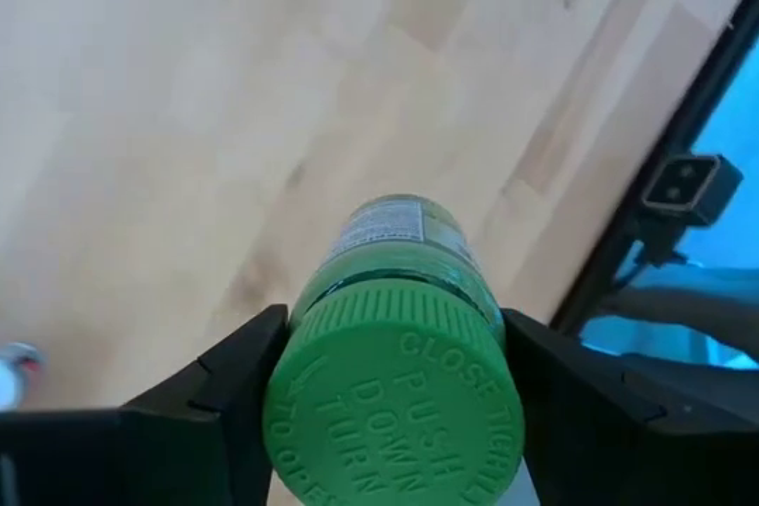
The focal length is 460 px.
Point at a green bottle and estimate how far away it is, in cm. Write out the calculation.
Position in the image: (392, 367)
Edge pixels: (284, 349), (503, 349)
Size in pixels = 503 - 284 = 219 px
True size ~ 3.6 cm
Depth = focal length * true size / size in pixels = 460 * 3.6 / 219 = 7.6 cm
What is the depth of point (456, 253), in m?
0.10
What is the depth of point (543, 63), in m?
0.34
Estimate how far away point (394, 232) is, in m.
0.10
